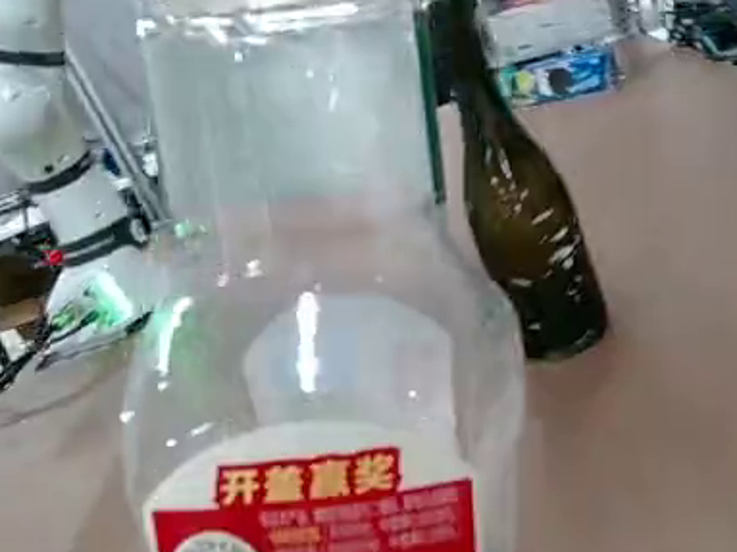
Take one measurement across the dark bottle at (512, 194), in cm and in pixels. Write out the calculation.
True span ≈ 29.3 cm
Edges: (435, 2), (576, 353)
Span in pixels = √((576 - 435)² + (353 - 2)²) = 378 px
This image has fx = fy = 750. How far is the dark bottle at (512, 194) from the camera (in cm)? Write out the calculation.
Distance from the camera = focal length × true span / span in pixels = 750 × 29.3 / 378 = 58.1 cm
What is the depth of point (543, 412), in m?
0.561
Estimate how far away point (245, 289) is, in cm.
9.7
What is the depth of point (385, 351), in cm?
9.4
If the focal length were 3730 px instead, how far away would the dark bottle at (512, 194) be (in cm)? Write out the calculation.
Distance from the camera = focal length × true span / span in pixels = 3730 × 29.3 / 378 = 289.1 cm
